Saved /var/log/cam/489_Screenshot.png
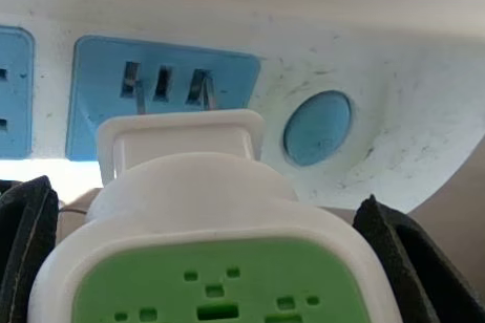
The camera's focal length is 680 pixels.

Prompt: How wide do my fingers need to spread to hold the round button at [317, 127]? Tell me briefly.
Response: The real width of the round button at [317, 127] is roughly 2.3 cm.

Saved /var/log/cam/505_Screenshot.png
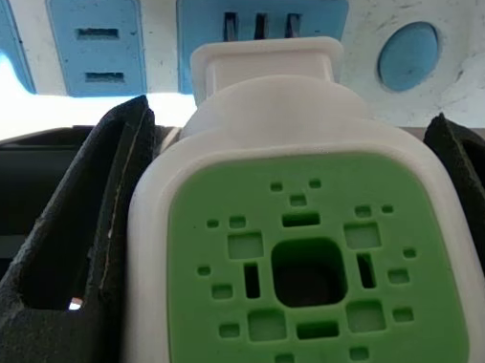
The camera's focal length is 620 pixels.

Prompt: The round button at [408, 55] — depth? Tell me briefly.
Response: Looking through the camera, the round button at [408, 55] is about 17.4 cm away.

